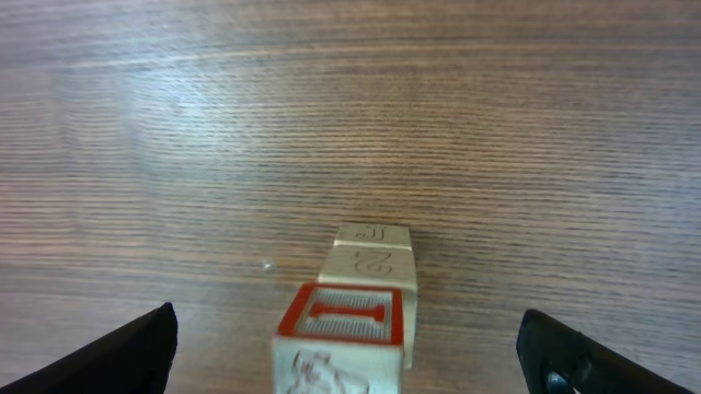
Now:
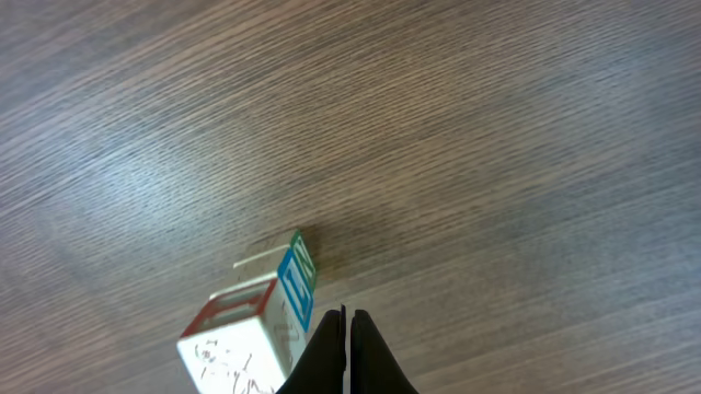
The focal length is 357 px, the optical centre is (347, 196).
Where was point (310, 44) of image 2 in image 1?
[530, 27]
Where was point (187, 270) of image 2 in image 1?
[260, 217]
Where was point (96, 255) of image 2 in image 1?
[169, 156]
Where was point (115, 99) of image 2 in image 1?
out of view
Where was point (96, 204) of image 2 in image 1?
[195, 100]
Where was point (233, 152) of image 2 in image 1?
[378, 111]
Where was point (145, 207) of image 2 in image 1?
[247, 127]
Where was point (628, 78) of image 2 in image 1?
out of view
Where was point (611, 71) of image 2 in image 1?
out of view
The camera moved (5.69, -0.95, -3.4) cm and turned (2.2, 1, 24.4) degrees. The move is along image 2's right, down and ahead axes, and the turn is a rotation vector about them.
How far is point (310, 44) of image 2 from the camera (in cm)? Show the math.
Match in image 1: (530, 27)
Lens distortion: small
Corrected for the turn = (530, 27) rotated by (-2.2, -1, -24.4) degrees = (438, -13)
Disparity in x = 438 − 310 = 128 px
Pixels from centre = 438 − 347 = 91 px
Depth = (focal length × move right − pixels from centre × move ahead) ÷ disparity = (357 × 5.69 − 91 × (-3.4)) ÷ 128 = (2031.33 − (-309.4)) ÷ 128 = 2340.73 ÷ 128 = 18.3 cm
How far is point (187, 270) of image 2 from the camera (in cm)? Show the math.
Match in image 1: (260, 217)
Lens distortion: small
Corrected for the turn = (260, 217) rotated by (-2.2, -1, -24.4) degrees = (273, 266)
Disparity in x = 273 − 187 = 86 px
Pixels from centre = 273 − 347 = -74 px
Depth = (focal length × move right − pixels from centre × move ahead) ÷ disparity = (357 × 5.69 − (-74) × (-3.4)) ÷ 86 = (2031.33 − 251.6) ÷ 86 = 1779.73 ÷ 86 = 20.7 cm
